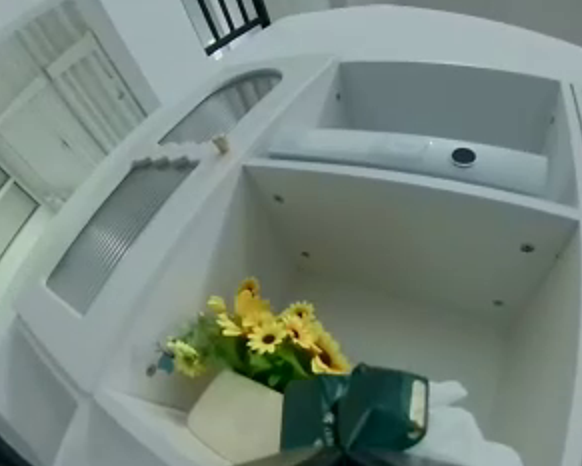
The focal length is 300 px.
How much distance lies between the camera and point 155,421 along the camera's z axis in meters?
0.245

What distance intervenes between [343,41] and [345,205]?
4.244 feet

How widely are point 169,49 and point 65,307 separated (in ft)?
5.703

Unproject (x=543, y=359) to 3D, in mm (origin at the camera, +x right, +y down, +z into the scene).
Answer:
(231, 108, 202)

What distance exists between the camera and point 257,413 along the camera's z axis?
24.9 centimetres

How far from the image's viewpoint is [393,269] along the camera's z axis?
0.418 m

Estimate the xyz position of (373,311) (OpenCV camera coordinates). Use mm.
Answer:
(133, 125, 465)

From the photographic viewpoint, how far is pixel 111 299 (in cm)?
30.8

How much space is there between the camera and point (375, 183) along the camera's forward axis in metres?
0.315

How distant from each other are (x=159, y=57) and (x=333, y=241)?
1.699m

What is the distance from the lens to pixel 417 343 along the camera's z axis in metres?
0.407

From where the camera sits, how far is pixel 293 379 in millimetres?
263

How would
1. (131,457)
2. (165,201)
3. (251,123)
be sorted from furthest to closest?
(251,123) > (165,201) > (131,457)

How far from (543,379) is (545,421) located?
0.154ft

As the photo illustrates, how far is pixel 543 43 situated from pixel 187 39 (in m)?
1.780

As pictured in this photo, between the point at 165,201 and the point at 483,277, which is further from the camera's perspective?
the point at 165,201

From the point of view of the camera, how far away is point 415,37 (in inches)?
45.36

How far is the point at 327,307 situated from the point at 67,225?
46.5 cm

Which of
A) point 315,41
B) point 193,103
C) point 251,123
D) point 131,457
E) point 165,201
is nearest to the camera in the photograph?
point 131,457

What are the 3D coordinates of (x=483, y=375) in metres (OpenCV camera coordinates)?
(0.272, 0.195, 0.341)

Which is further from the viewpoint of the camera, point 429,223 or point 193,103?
point 193,103

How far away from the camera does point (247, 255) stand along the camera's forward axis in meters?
0.439

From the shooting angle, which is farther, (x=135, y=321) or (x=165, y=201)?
(x=165, y=201)
